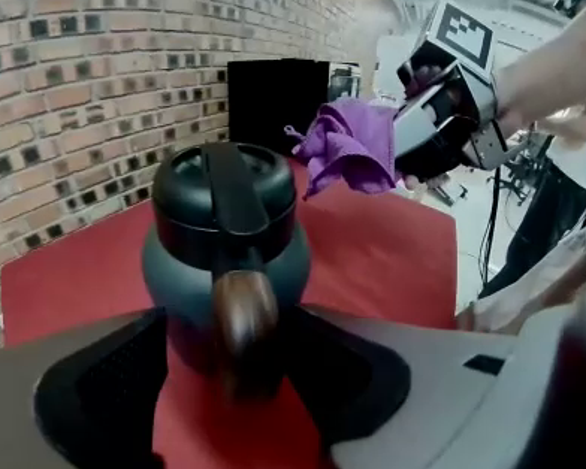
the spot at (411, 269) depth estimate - 16.5 inches
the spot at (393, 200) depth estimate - 23.9 inches
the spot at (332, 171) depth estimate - 7.7 inches
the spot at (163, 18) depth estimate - 15.6 inches
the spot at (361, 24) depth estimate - 69.4 inches
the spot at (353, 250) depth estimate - 17.2 inches
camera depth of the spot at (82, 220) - 19.3 inches
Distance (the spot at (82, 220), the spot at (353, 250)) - 29.0 inches
